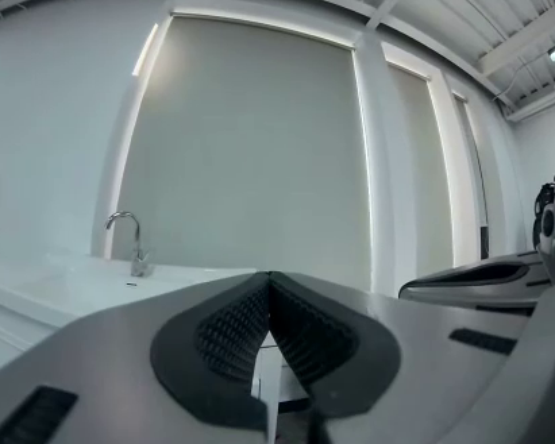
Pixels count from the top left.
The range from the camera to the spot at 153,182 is 94.3 cm.
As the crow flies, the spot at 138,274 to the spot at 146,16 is 152.4 cm.
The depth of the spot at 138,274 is 73.2 cm.
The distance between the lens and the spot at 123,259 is 89.4 cm.
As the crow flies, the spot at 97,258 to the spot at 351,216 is 136.2 cm.
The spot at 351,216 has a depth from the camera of 124.5 cm.
